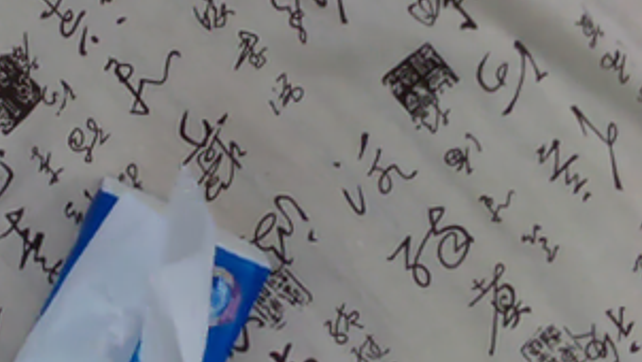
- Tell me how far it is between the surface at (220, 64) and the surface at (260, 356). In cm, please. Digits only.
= 15.8
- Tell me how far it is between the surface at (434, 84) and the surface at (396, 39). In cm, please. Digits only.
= 3.2
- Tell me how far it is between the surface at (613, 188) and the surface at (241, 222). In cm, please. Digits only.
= 20.1
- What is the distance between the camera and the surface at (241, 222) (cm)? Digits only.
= 50.9
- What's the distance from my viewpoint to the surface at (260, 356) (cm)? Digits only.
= 51.9
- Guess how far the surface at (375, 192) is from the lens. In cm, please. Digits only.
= 52.0
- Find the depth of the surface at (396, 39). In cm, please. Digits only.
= 51.1
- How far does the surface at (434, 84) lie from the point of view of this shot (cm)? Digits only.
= 51.8
